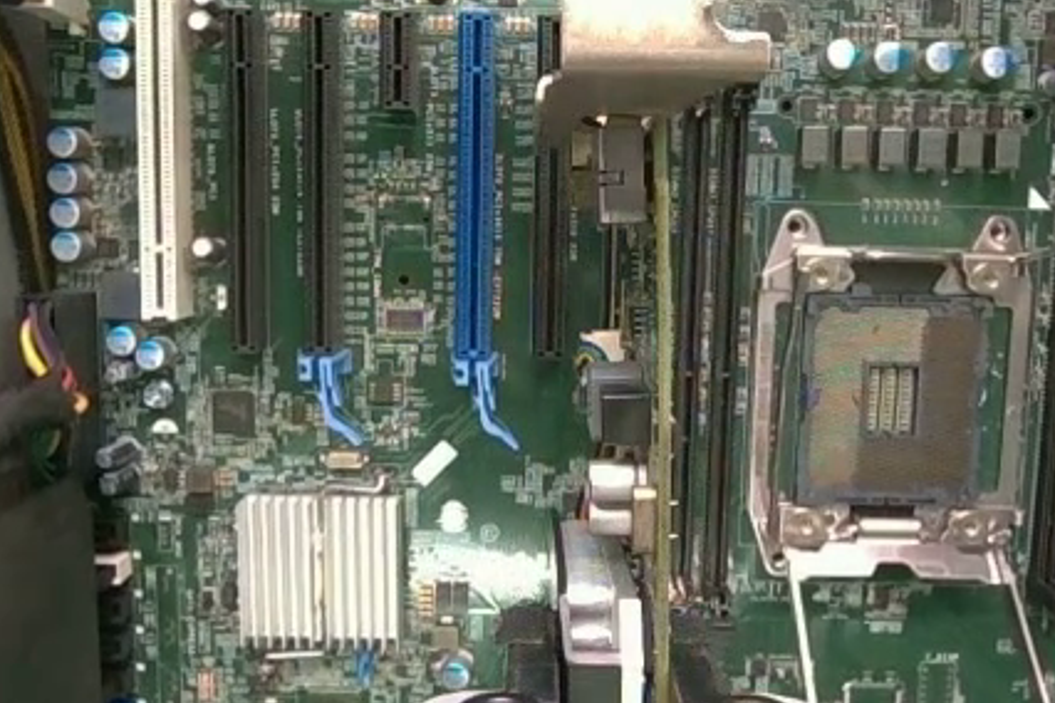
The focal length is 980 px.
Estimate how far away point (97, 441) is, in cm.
26.6
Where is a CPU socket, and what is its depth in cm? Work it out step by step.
Position in the image: (890, 352)
Opposite edges: (880, 561), (895, 248)
Size in pixels = √((895 - 880)² + (561 - 248)²) = 313 px
Actual size ≈ 8.7 cm
Distance from the camera = focal length × actual size / size in pixels = 980 × 8.7 / 313 = 27.2 cm
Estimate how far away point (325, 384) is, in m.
0.260
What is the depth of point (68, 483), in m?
0.242
